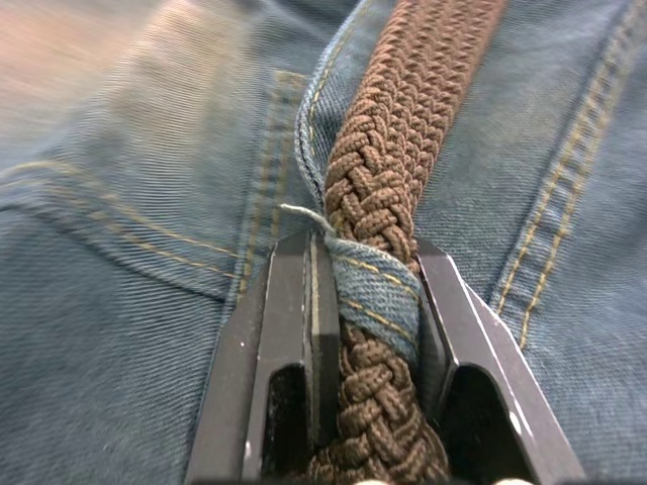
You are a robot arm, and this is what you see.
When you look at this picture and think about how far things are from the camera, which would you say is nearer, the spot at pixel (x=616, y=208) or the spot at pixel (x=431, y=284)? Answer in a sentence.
The spot at pixel (x=431, y=284) is closer.
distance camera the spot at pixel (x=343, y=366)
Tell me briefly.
Roughly 6.3 cm.
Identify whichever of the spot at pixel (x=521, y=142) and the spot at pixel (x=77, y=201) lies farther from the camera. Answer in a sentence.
The spot at pixel (x=521, y=142) is further away.
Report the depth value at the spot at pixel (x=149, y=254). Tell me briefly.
Depth: 9.4 cm.
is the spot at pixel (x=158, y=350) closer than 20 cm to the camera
yes
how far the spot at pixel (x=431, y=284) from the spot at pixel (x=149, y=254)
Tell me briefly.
Approximately 6.5 cm.
